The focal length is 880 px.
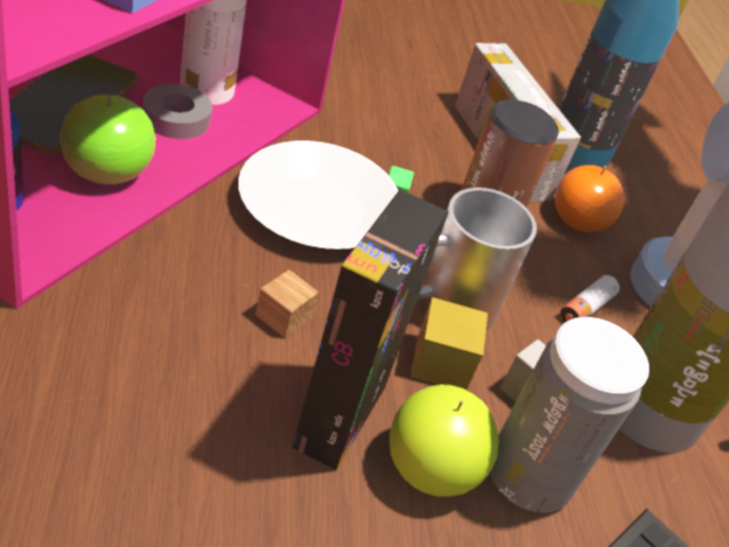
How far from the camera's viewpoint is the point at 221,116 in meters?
0.888

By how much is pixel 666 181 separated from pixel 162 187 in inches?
22.15

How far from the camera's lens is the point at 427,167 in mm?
910

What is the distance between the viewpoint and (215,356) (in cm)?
67.7

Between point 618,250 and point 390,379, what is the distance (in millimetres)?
318

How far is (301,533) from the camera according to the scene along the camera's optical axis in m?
0.587

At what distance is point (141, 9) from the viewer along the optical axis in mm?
627

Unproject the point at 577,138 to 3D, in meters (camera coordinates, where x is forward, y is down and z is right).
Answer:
(0.857, -0.134, 0.211)

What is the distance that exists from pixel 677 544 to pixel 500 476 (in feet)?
0.436

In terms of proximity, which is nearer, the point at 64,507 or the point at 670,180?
the point at 64,507

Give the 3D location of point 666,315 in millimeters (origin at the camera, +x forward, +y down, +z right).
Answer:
(642, 31, 223)

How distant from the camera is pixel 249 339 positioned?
0.695m

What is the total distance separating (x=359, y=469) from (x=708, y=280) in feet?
0.913

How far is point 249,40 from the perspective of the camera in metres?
0.936

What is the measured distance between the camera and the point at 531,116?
79.1 centimetres

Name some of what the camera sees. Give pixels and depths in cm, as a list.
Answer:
- box [366, 325]: 52.7 cm
- plate [315, 193]: 83.5 cm
- block [449, 344]: 67.2 cm
- can [512, 149]: 77.3 cm
